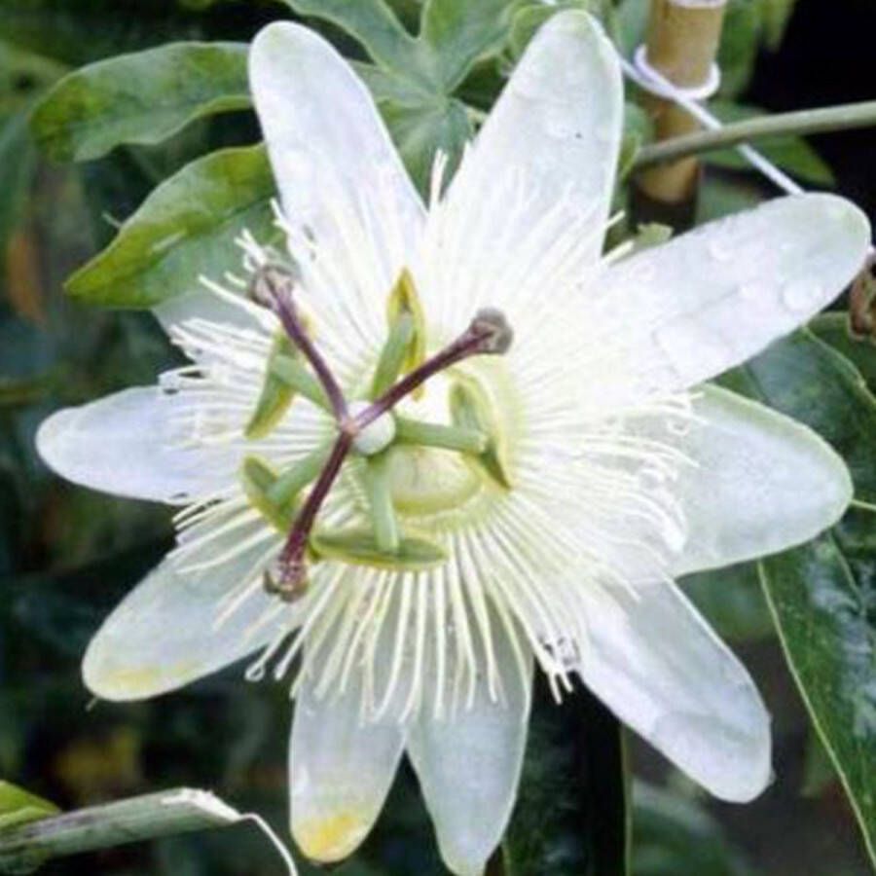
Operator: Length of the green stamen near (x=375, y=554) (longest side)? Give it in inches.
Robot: 0.5
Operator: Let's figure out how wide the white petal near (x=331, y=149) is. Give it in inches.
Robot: 0.5
